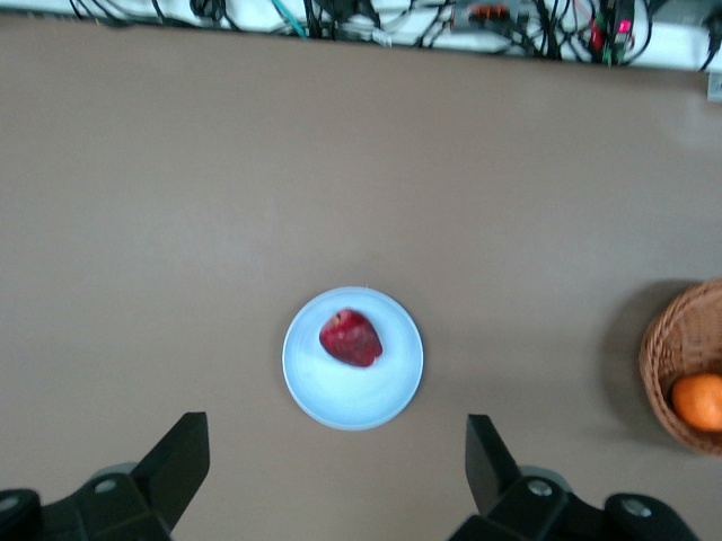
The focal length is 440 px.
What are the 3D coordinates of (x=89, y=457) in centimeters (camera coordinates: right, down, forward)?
(-41.0, 27.1, 64.7)

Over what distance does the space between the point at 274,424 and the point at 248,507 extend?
130 mm

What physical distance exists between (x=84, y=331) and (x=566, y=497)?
72.0 cm

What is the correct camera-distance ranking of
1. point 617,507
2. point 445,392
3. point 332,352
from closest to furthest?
point 617,507 < point 332,352 < point 445,392

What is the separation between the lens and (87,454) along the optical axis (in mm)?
647

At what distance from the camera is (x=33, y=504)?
98mm

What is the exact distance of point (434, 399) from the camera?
64.5cm

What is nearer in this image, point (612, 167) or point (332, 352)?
point (332, 352)

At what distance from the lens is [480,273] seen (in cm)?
64.8

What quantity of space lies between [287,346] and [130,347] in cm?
24.0

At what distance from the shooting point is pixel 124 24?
0.656 m

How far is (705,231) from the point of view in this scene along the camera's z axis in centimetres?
64.7

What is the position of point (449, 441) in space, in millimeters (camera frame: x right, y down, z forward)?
(126, 245, 644)

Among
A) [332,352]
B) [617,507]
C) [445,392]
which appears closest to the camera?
[617,507]

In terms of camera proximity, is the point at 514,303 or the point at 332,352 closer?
the point at 332,352

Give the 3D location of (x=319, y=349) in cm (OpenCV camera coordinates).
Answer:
(-6.6, 10.9, 64.1)

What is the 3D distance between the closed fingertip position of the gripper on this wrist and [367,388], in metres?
0.488

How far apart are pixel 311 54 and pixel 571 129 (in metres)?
0.406

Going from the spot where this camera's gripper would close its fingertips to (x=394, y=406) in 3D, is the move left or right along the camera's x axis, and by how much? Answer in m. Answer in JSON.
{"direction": "right", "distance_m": 0.053}

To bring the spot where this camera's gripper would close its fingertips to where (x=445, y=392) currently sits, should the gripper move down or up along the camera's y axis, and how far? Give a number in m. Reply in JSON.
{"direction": "down", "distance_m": 0.111}

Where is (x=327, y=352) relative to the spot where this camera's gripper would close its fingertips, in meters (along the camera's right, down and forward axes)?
(-0.040, 0.044, 0.438)

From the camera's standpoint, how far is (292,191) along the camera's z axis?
65.1 centimetres

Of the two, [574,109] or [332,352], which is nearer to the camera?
[332,352]

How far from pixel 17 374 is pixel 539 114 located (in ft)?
2.868

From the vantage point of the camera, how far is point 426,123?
0.652 meters

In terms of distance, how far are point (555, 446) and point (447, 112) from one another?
1.718 feet

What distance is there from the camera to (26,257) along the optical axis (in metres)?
0.651
